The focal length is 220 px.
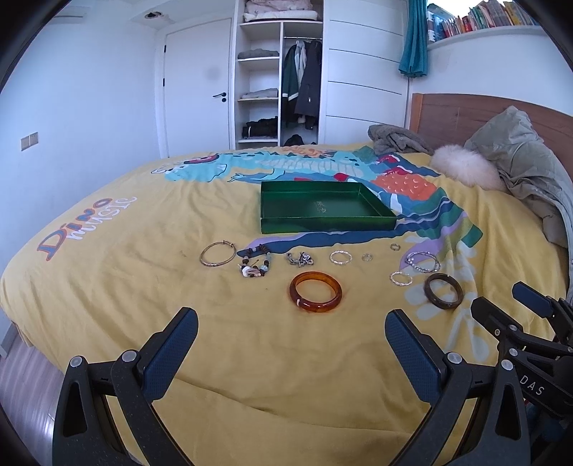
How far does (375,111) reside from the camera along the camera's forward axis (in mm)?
1476

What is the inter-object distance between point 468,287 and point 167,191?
32.88 inches

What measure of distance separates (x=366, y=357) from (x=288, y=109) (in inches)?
73.27

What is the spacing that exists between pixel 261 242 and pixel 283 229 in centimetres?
5.3

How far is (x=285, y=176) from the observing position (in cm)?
72.2

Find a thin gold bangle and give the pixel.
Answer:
(217, 253)

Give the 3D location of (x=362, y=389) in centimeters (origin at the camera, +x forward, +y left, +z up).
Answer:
(19.6, -7.8, -16.0)

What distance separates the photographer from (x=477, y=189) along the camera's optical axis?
434mm

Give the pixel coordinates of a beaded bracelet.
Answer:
(256, 265)

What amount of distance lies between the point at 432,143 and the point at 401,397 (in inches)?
56.95

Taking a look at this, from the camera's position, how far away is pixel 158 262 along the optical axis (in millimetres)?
349

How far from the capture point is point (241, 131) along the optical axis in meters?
1.768

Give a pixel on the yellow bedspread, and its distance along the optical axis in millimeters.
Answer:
[143,272], 323 millimeters

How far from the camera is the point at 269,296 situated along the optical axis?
1.022ft

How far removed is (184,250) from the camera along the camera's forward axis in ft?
1.282

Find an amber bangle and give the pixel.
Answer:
(315, 291)

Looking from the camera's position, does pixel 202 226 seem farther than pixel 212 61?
No

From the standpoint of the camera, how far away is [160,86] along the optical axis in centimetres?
174.4

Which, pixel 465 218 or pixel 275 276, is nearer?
pixel 275 276

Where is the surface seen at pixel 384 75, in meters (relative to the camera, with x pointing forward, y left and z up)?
(1.283, -0.750, 1.368)

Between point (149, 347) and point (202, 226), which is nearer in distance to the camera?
point (149, 347)

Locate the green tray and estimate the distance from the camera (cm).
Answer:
(324, 223), 44.3 cm
